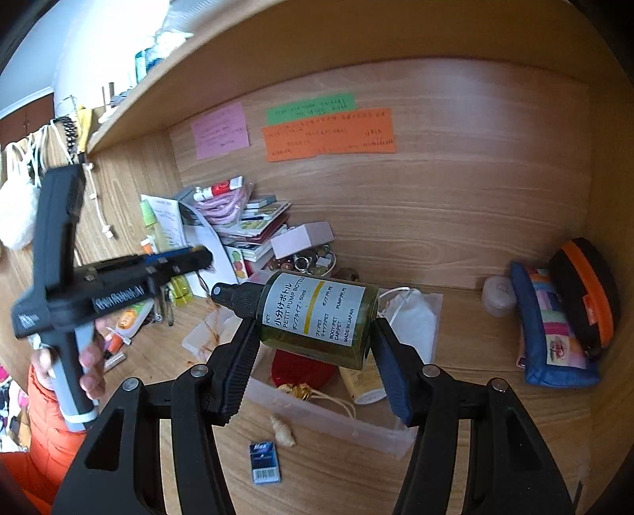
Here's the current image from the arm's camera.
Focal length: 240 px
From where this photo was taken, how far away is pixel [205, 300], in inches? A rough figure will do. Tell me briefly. The range from the camera to pixel [205, 300] is 17 inches.
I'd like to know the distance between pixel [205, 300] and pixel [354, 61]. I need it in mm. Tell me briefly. The segment joining pixel [205, 300] and pixel [354, 61] has a length of 469 millimeters.
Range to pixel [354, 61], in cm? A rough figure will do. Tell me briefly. From where the picture was taken, pixel [354, 61] is about 22 centimeters away.
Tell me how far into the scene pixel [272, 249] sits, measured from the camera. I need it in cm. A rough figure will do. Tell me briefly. Relative to the camera, pixel [272, 249] sits at a depth of 39 centimeters.
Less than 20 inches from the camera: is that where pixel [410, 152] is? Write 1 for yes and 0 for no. 1
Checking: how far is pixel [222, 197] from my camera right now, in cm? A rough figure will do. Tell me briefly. From where the picture was taken, pixel [222, 197] is about 37 centimeters away.
